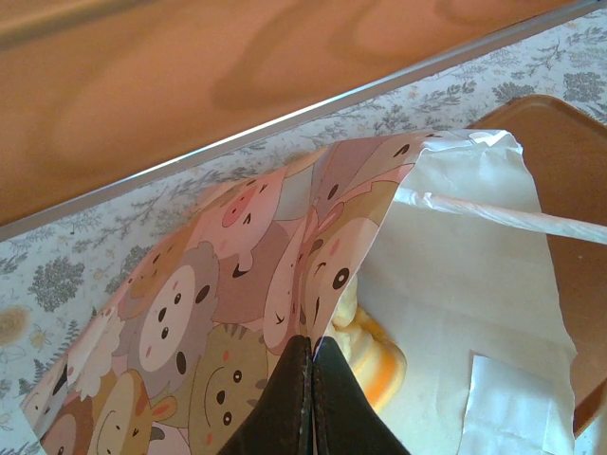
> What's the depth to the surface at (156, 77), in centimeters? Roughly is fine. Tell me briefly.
Measured from the camera, the surface at (156, 77) is 41 cm away.
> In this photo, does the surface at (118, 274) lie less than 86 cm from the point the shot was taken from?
Yep.
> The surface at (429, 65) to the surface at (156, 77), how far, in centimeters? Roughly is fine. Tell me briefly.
From the surface at (429, 65) to the surface at (156, 77) it is 38 cm.
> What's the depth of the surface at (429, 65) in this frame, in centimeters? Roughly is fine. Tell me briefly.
In camera coordinates, the surface at (429, 65) has a depth of 54 cm.
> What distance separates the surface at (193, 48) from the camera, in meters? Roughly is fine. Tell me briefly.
The surface at (193, 48) appears at a camera distance of 0.40 m.
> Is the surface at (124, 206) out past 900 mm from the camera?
Nope.
